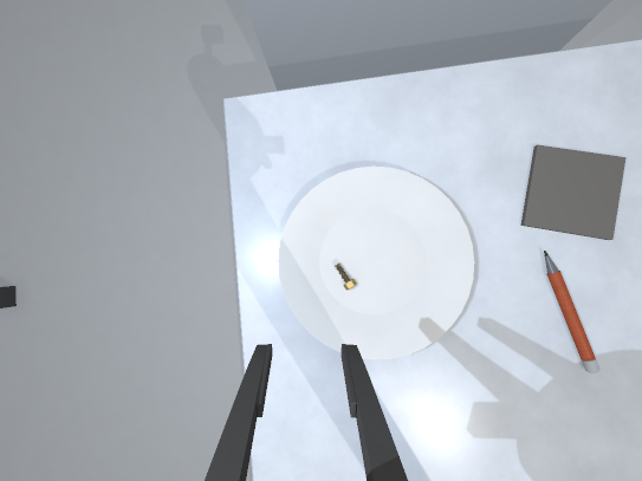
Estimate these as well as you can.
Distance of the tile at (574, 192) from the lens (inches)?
14.7 inches
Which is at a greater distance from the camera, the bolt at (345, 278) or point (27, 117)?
Point (27, 117)
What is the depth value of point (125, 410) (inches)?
48.5 inches
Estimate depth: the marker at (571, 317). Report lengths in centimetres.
36.3 centimetres
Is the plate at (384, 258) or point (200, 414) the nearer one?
The plate at (384, 258)
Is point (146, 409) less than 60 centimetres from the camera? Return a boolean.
False
